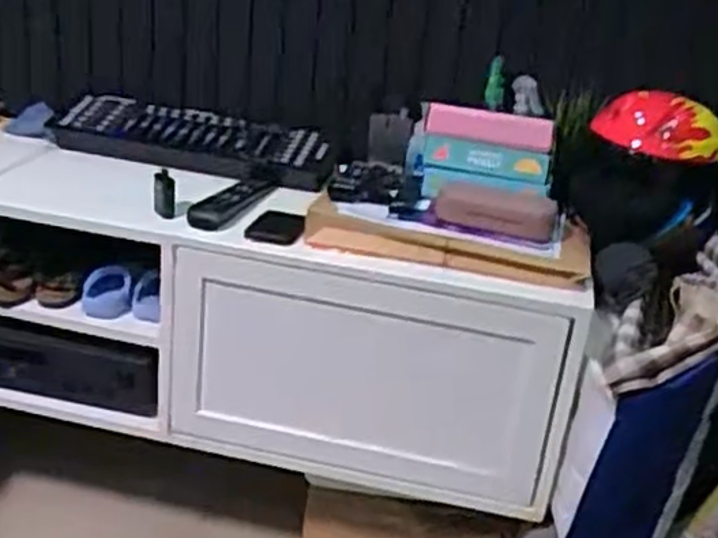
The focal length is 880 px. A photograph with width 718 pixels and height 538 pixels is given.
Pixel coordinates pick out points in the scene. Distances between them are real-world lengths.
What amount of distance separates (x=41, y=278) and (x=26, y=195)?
4.95 inches

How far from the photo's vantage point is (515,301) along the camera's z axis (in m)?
1.145

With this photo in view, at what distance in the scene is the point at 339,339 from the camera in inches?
48.13

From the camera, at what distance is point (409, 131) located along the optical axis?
1445 millimetres

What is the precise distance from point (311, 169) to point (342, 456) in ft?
1.501

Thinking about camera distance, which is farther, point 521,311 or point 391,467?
point 391,467

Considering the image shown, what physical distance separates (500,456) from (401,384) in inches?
6.85

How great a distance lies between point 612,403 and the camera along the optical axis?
1.094 metres

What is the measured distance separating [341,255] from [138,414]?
42.7cm

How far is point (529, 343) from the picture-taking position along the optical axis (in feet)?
3.779

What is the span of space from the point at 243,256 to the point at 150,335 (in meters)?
0.207

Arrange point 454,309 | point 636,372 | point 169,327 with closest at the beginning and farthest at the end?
point 636,372 → point 454,309 → point 169,327

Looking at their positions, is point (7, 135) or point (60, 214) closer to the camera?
point (60, 214)

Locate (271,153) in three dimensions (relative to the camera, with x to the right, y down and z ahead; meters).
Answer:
(-0.140, -0.186, 1.420)

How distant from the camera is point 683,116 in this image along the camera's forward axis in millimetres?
1202

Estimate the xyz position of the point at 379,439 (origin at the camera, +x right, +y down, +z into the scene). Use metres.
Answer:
(0.030, 0.246, 1.273)

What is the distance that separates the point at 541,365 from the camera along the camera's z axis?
1.159 m

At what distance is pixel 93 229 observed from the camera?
4.087 ft

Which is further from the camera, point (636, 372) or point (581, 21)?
point (581, 21)

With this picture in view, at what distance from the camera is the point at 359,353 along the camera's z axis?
122.9 centimetres

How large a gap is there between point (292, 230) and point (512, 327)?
0.342 meters

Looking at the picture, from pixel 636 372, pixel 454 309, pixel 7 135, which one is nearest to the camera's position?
pixel 636 372

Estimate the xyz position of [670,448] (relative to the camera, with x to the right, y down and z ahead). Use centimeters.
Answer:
(40.8, 23.5, 114.2)
